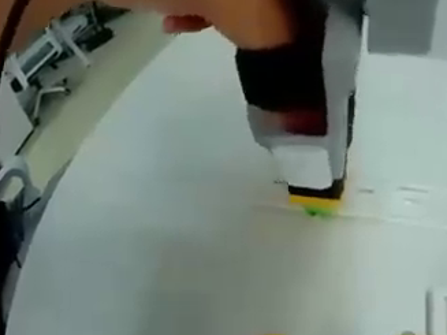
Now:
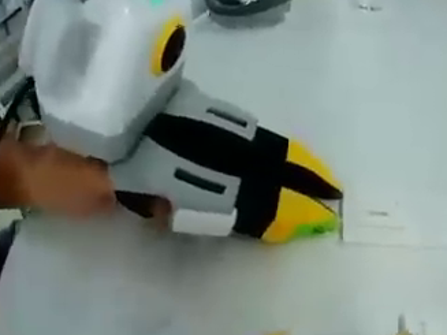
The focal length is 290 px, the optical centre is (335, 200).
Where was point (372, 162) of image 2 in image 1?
[401, 146]
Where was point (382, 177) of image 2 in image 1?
[409, 161]
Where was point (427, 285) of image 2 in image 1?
[443, 265]
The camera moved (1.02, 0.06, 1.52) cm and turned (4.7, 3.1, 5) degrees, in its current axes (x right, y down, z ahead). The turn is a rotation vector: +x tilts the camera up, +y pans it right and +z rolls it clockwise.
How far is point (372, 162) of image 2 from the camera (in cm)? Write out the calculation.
Match in image 1: (401, 146)
Lens distortion: small
Corrected for the turn = (401, 146) rotated by (-4.7, -3.1, -5) degrees = (380, 166)
Disparity in x = 380 − 372 = 8 px, too small to triangulate
Depth by eye ≈ 22.8 cm
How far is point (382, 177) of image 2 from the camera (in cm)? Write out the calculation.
Match in image 1: (409, 161)
Lens distortion: small
Corrected for the turn = (409, 161) rotated by (-4.7, -3.1, -5) degrees = (389, 180)
Disparity in x = 389 − 382 = 7 px, too small to triangulate
Depth by eye ≈ 21.8 cm
